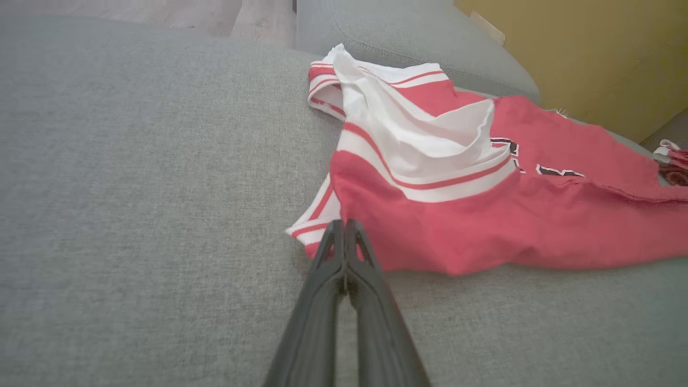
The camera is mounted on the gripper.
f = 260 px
farther object (the spot at (214,106) | the yellow wall at (591,48)) - the yellow wall at (591,48)
larger camera distance the spot at (323,38) or the spot at (262,200) - the spot at (323,38)
straight-line distance the garment at (484,214) to the spot at (560,217) - 8.0 centimeters
camera-to-garment at (484,214) distance - 15.5 centimeters
viewer distance to the spot at (364,272) - 7.5 centimeters
